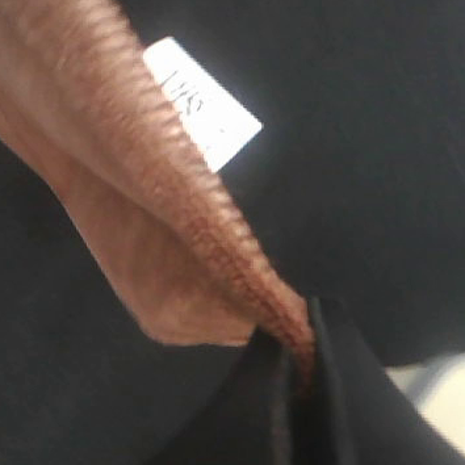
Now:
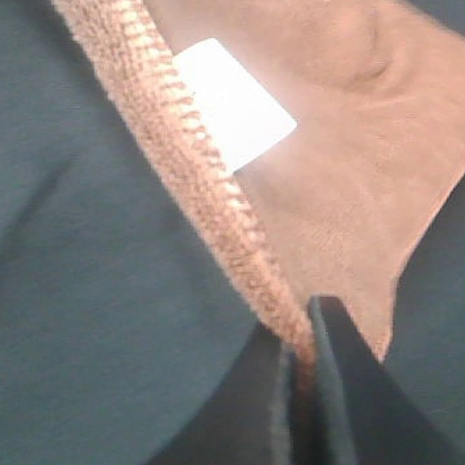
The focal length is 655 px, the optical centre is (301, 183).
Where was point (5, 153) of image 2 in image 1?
out of view
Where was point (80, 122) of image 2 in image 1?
out of view
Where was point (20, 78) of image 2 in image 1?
out of view
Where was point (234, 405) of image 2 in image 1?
on the gripper
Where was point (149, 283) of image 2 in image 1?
out of view
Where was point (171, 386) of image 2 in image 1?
out of view
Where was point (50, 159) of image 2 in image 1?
out of view
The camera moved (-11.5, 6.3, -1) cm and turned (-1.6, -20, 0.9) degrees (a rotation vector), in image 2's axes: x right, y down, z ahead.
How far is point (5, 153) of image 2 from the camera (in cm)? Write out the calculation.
Same point in image 1: out of view, so can't triangulate
Depth ≈ 39.7 cm
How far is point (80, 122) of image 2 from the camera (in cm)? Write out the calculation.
Same point in image 1: out of view, so can't triangulate
Depth ≈ 40.9 cm
